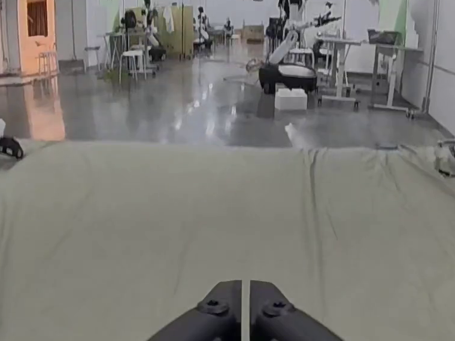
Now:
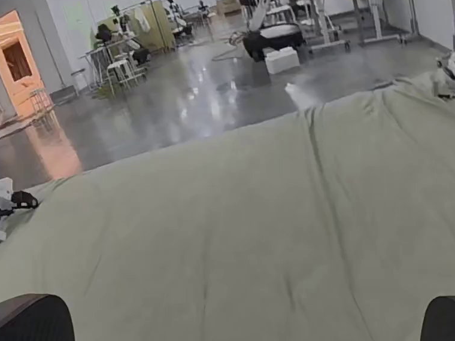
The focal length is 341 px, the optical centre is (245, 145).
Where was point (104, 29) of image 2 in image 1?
[131, 16]
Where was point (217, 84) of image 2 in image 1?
[219, 104]
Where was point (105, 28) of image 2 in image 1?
[131, 15]
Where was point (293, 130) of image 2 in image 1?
[294, 163]
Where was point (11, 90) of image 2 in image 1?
[23, 44]
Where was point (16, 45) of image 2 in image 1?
[42, 2]
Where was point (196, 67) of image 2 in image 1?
[204, 82]
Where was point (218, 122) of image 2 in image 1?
[210, 140]
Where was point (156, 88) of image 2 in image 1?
[161, 89]
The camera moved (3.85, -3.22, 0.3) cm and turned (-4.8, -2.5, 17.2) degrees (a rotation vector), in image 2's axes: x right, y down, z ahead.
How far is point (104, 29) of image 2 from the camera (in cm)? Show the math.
In image 1: (131, 16)
Lens distortion: too large to triangulate
Estimated depth ≈ 585.9 cm
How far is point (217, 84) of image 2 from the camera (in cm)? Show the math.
In image 1: (219, 104)
Lens distortion: small
With the camera's turn undone = (219, 104) rotated by (4.8, 2.5, -17.2) degrees = (218, 83)
Disparity in x = 218 - 217 = 1 px, too small to triangulate
Estimated depth ≈ 378.8 cm
